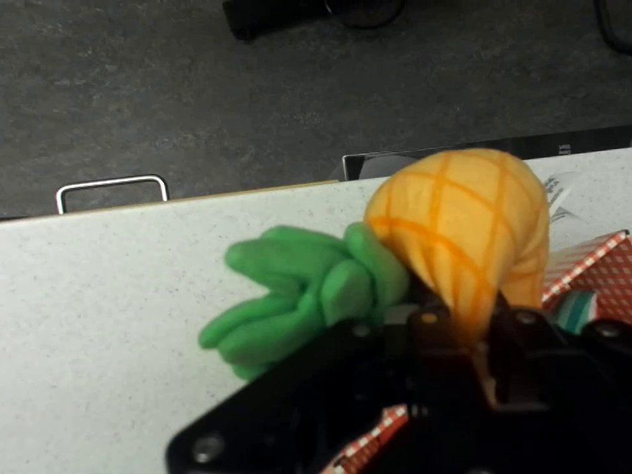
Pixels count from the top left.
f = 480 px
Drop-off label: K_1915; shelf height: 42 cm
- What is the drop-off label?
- K_1915
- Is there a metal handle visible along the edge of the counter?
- Yes, there is a metal handle at the counter's edge.
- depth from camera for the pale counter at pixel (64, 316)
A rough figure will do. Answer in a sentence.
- The depth of the pale counter at pixel (64, 316) is 41 cm.
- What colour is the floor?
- Dark grey
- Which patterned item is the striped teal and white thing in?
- The red and white checked container
